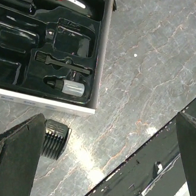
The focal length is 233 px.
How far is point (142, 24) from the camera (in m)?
0.490
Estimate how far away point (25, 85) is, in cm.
30.1
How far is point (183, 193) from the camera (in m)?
0.454
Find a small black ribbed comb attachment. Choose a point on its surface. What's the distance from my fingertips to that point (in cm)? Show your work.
Where the fingertips would meet: pixel (110, 116), depth ~ 14.9 cm
Small black ribbed comb attachment: pixel (56, 138), depth ~ 34.8 cm
Forward = object depth - fingertip depth = 34.8 - 14.9 = 19.9 cm
Right of the fingertips ~ -8.3 cm
Down from the fingertips ~ 5.9 cm
Distance = sqrt(forward**2 + right**2 + down**2) = sqrt(19.9**2 + (-8.3)**2 + 5.9**2) = 22.4 cm
